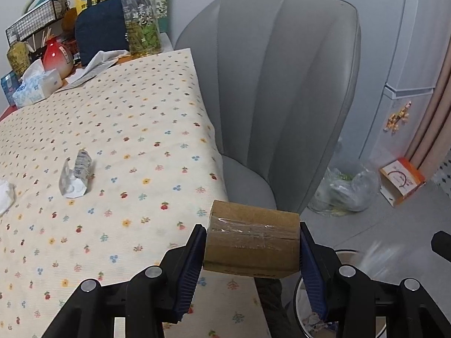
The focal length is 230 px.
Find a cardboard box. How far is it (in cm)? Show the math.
Position in the image: (249, 241)
Edges: (207, 234), (299, 248)
Size in pixels = sqrt((299 - 207)**2 + (248 - 234)**2) = 93 px
Real size ~ 4.4 cm
Distance from the camera = focal length * real size / size in pixels = 230 * 4.4 / 93 = 10.9 cm
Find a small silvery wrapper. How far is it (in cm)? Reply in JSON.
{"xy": [73, 184], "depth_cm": 19.5}
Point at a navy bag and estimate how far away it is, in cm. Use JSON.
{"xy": [100, 29], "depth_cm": 43.1}
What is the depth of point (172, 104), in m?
0.303
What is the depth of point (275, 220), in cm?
10.9
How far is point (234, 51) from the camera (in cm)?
49.8
